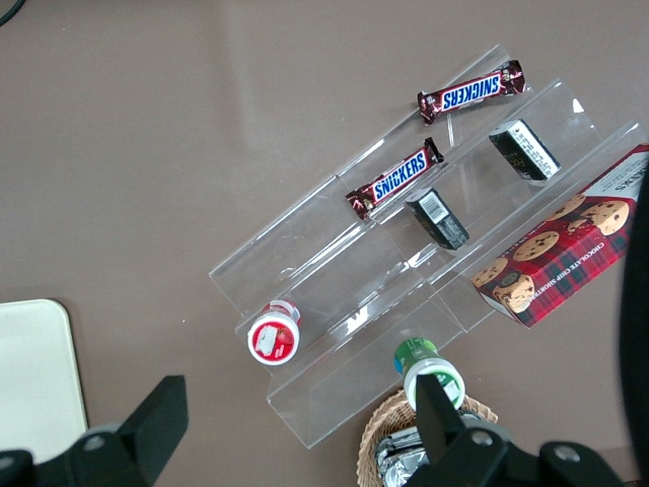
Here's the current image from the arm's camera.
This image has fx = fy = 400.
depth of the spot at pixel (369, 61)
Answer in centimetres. About 56.3 cm from the camera.
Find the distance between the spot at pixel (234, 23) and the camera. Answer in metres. It's roughly 0.554 m from the lens.
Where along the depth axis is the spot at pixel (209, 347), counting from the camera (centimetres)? 59.5 cm or so.
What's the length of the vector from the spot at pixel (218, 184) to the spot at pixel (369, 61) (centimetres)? Estimated: 27.4 cm.
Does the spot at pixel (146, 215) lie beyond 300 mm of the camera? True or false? true
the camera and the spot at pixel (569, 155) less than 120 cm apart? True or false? true
